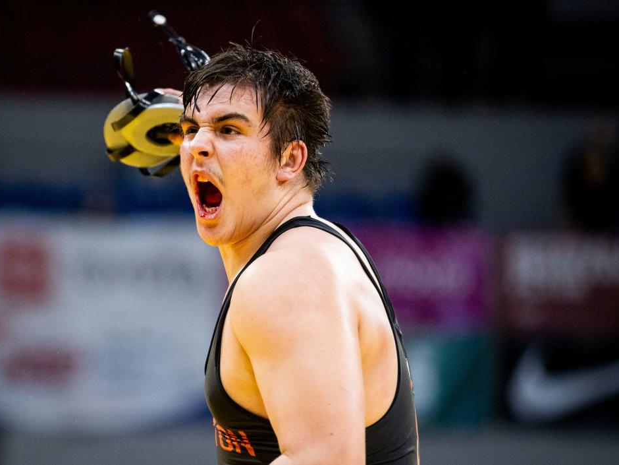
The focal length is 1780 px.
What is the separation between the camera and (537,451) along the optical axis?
14687mm

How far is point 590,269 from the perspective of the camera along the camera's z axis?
1514cm

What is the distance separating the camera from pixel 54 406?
1403 centimetres

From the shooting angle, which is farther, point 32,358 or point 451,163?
point 451,163

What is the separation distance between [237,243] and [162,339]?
9.65 meters

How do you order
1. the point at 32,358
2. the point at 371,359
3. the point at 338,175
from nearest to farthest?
1. the point at 371,359
2. the point at 32,358
3. the point at 338,175

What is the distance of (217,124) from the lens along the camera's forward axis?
428 cm

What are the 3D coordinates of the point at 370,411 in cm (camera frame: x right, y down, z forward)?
(14, 41, 407)

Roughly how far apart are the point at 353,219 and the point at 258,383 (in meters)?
14.0

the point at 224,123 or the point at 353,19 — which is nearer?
the point at 224,123

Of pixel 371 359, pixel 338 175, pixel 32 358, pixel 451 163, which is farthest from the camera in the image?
pixel 338 175

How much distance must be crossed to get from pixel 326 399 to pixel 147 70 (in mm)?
16536

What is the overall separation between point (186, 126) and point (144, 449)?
33.1ft

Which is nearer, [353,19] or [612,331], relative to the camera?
[612,331]

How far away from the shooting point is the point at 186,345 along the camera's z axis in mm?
14234

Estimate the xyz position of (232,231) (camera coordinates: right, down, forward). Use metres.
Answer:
(-0.19, 0.00, 4.45)

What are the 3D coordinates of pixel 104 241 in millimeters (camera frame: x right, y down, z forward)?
(-1669, 70, 14469)

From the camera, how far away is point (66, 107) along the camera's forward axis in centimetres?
2031

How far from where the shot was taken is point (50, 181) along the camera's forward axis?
19547 millimetres

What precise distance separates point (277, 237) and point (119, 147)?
202 cm

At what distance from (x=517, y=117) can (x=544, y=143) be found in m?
0.44

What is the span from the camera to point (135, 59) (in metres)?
20.3

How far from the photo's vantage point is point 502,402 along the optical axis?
1490 cm
